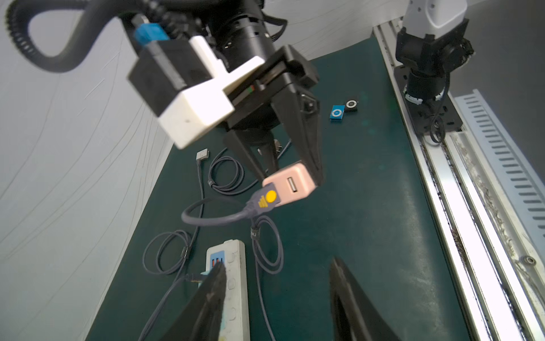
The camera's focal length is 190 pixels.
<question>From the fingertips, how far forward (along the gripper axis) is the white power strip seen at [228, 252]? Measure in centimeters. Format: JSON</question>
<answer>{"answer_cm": 20.1}</answer>
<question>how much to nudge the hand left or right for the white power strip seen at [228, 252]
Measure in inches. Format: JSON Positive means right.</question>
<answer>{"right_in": -3.2}</answer>
